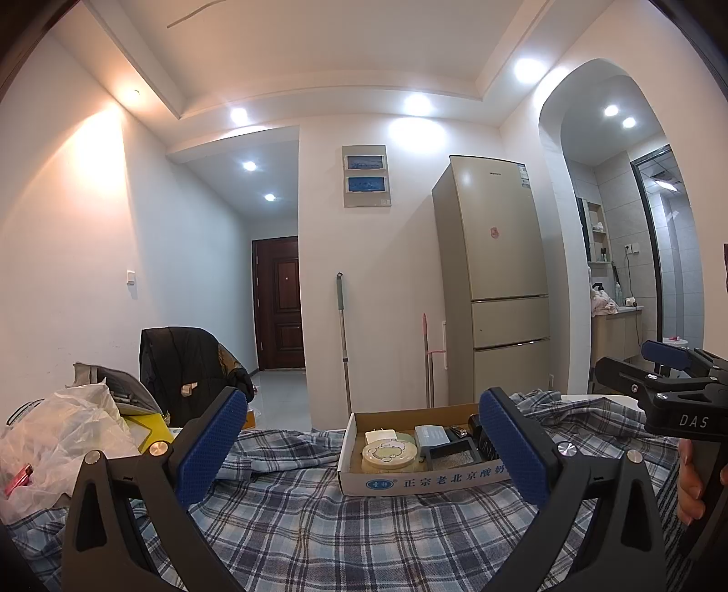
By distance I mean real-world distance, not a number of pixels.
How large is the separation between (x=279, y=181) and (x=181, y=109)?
1583 mm

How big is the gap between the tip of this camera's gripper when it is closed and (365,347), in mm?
1689

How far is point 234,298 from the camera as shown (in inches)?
142.52

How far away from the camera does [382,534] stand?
213 millimetres

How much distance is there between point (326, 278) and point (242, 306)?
2.647m

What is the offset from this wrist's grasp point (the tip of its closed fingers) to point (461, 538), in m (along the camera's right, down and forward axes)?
(0.096, 0.190, 0.060)

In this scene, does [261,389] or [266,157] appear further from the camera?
[261,389]

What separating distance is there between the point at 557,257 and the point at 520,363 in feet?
2.633

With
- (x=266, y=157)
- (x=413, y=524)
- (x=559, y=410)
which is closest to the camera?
(x=413, y=524)

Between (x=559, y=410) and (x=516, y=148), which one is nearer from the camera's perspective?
(x=559, y=410)

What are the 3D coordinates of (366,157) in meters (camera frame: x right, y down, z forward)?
(0.023, -1.089, 1.834)

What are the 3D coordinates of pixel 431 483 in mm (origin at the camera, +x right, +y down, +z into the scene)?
(80, 207, 276)

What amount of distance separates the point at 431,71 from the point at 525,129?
842mm

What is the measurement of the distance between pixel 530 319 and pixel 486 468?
4.421ft

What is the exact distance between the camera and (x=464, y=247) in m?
1.391

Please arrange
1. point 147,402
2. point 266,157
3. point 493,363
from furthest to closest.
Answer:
point 266,157
point 493,363
point 147,402

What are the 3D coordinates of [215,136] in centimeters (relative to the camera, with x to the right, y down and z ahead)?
(-124.4, -143.0, 178.2)

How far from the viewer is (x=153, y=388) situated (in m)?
1.109

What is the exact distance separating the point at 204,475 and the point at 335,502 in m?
0.272

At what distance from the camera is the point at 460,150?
1.881 m

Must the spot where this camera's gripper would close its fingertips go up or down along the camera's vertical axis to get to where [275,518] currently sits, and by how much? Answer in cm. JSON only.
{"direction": "down", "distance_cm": 20.2}

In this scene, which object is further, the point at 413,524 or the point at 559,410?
the point at 559,410

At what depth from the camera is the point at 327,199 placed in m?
1.823

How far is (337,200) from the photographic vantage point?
71.89 inches

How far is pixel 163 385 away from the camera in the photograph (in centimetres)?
114.6

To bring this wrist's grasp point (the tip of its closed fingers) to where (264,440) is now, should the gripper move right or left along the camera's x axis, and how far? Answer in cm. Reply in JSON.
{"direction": "left", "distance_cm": 15.8}

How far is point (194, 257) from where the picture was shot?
8.255 feet
